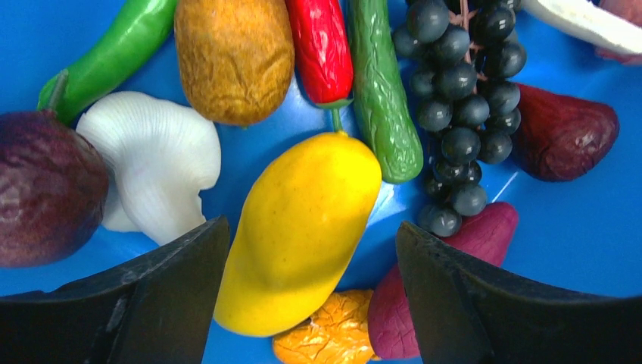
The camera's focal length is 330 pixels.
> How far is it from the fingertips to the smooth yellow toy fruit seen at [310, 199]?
1.2 cm
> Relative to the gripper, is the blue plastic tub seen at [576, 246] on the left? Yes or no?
no
